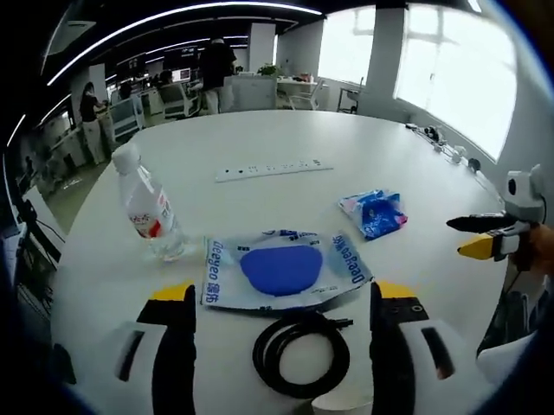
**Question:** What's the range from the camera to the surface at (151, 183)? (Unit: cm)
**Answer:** 16.4 cm

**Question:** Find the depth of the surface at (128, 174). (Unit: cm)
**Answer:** 13.9 cm

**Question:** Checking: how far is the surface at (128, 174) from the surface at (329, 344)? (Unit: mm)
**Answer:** 297 mm

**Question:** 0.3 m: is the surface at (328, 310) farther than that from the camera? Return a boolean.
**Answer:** false

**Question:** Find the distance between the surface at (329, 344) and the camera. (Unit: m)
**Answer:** 0.167 m

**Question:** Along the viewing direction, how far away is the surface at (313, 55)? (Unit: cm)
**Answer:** 340.1 cm

